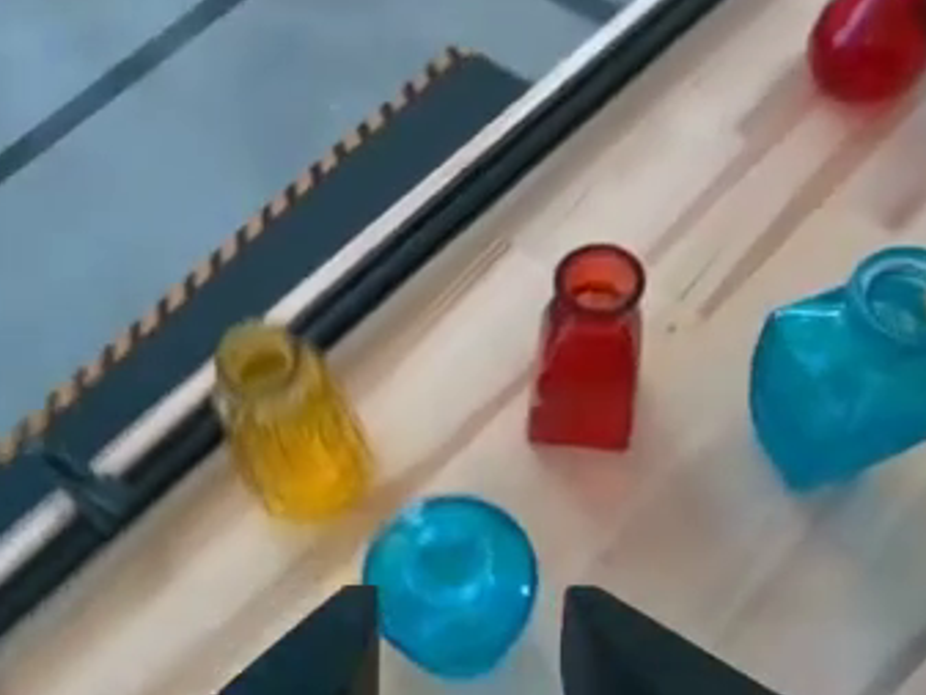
(1) To blur out the yellow vase at [300, 451] for privacy, which half of the image should I blur, right or left?
Solution: Left.
(2) Pushing the yellow vase at [300, 451] over toward the red vase at [589, 372]: right or left, camera view?
Solution: Right.
